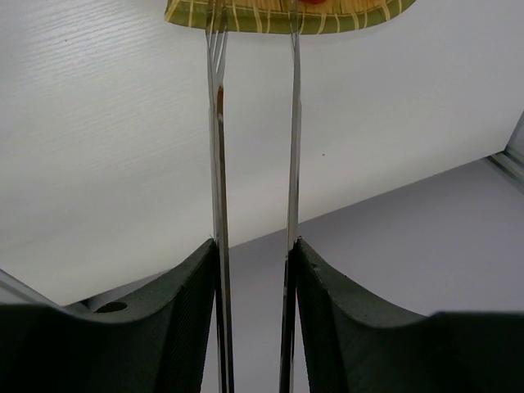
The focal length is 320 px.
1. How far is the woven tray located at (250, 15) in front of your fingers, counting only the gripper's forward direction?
Approx. 170 millimeters.
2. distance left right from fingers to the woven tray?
Left 4 millimeters.
